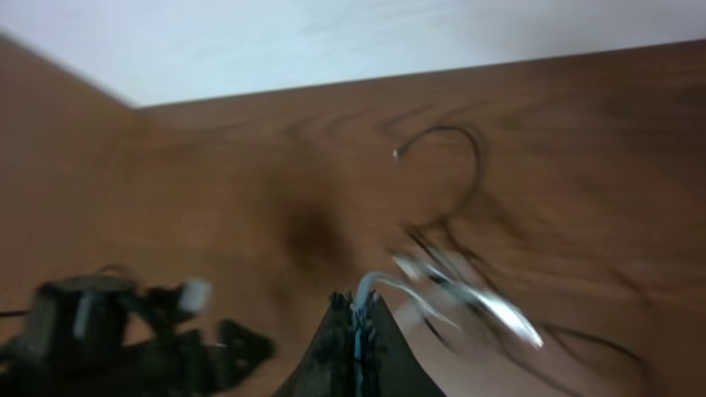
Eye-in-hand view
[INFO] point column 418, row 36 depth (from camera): 21.6 inches
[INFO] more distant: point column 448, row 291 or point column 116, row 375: point column 448, row 291
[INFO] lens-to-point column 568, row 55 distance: 21.1 inches
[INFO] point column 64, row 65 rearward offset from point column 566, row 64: 9.7 inches
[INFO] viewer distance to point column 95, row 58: 29.4 inches
